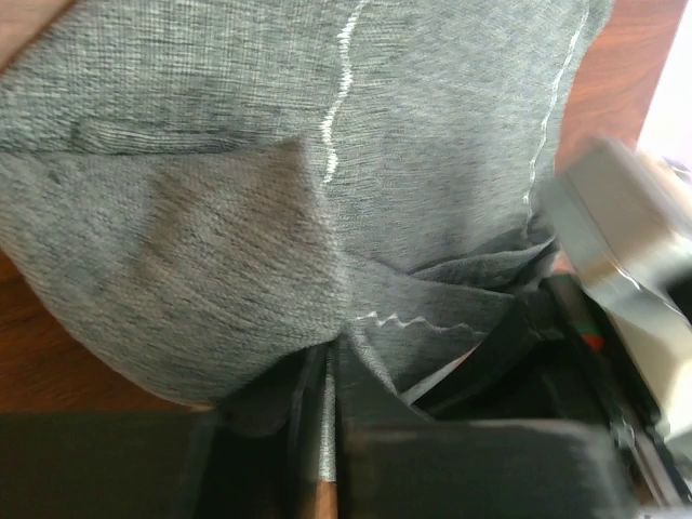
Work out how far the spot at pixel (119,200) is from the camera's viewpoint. Approx. 87 mm.
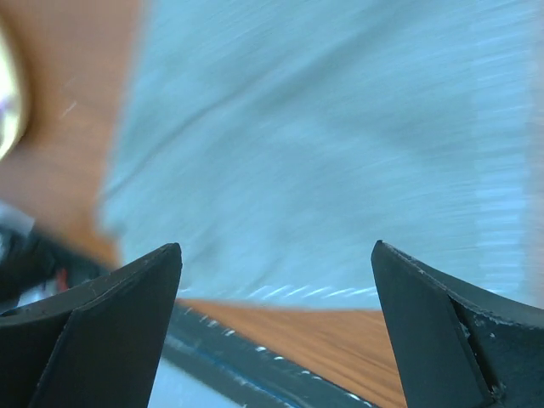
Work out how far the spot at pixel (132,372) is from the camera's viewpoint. Approx. 103 mm.
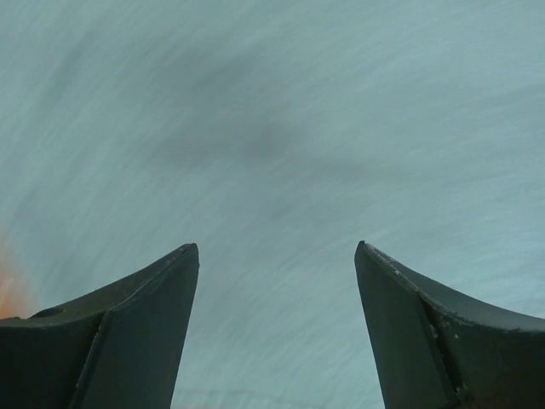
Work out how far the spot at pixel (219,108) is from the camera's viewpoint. Approx. 212 mm.
